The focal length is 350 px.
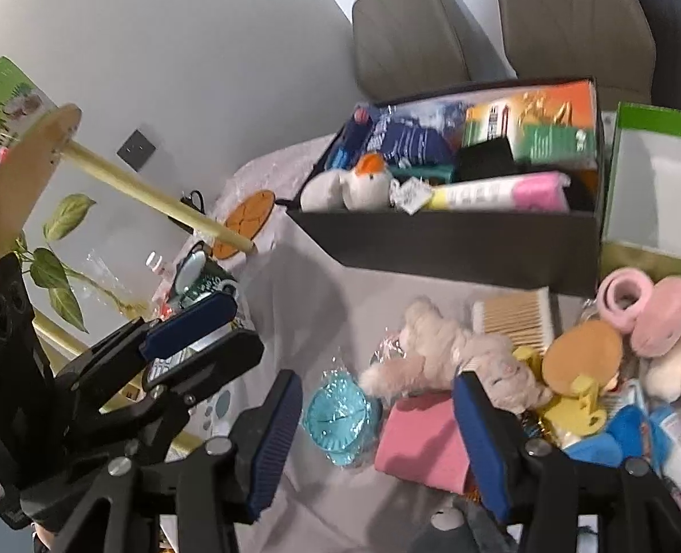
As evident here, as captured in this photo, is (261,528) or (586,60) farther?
(586,60)

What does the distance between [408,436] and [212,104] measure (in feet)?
3.28

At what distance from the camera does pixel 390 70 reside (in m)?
1.16

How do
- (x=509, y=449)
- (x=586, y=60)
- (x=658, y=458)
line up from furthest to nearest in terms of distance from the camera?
(x=586, y=60) > (x=658, y=458) > (x=509, y=449)

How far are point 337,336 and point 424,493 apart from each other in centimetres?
20.7

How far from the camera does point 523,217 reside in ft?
0.73

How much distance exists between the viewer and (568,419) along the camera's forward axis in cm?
19.4

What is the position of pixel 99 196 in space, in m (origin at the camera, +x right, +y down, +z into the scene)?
(-0.619, -0.205, 0.725)

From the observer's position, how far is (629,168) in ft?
0.93

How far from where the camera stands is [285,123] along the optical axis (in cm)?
109.0

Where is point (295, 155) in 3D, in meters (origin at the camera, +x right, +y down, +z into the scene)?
(-0.112, -0.285, 0.797)

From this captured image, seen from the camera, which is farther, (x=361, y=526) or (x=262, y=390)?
(x=262, y=390)

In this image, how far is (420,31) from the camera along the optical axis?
95.6cm

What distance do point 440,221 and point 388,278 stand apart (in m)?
0.15

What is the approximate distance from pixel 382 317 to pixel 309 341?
10.1 cm

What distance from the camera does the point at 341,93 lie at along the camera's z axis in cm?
122.8

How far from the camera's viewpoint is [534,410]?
0.21m
